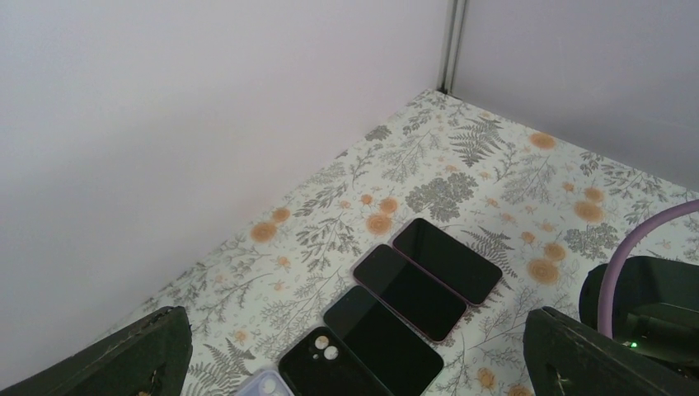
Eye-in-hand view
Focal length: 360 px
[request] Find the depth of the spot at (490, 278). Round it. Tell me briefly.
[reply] The z-distance from the camera to the spot at (490, 278) is 48cm.
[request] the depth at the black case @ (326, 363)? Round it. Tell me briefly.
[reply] The distance between the lens and the black case @ (326, 363) is 42cm.
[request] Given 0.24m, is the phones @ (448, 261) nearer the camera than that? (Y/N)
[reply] N
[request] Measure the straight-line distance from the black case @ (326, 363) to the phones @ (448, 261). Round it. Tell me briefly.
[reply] The vector from the black case @ (326, 363) to the phones @ (448, 261) has a length of 21cm.
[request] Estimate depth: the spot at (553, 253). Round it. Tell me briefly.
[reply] The spot at (553, 253) is at a depth of 50cm.
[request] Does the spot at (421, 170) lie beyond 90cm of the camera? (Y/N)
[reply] N
